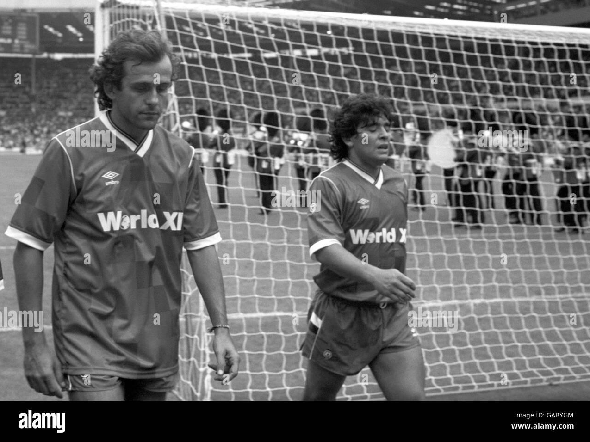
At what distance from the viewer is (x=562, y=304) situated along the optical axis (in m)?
6.90

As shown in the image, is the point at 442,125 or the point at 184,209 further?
the point at 442,125

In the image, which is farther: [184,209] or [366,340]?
[366,340]

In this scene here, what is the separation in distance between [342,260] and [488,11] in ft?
127

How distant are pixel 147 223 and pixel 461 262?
673 cm

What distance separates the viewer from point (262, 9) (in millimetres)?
5321

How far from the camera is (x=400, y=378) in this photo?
10.2 feet

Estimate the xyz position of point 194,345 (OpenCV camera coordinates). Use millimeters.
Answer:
(-611, 755, 4657)

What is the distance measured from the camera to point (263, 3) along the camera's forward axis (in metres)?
31.9

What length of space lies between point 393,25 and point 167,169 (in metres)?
3.16

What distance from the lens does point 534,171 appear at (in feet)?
39.4

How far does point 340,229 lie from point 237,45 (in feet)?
14.6

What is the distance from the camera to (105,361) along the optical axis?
7.69ft

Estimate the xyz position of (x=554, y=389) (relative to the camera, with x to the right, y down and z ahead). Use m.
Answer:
(1.63, 1.06, 4.83)

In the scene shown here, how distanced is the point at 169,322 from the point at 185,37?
112 feet

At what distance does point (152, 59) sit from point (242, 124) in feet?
97.3

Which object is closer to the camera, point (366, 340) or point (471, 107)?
point (366, 340)

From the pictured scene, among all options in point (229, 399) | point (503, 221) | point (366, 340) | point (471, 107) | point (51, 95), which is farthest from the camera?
point (51, 95)

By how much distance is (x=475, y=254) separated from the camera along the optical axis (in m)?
9.34

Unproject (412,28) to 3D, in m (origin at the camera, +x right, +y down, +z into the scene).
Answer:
(0.86, -1.41, 5.62)

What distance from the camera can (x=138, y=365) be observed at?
238 cm

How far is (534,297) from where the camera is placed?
7196 mm

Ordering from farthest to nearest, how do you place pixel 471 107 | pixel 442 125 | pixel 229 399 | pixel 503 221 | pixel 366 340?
pixel 442 125 > pixel 503 221 > pixel 471 107 > pixel 229 399 > pixel 366 340
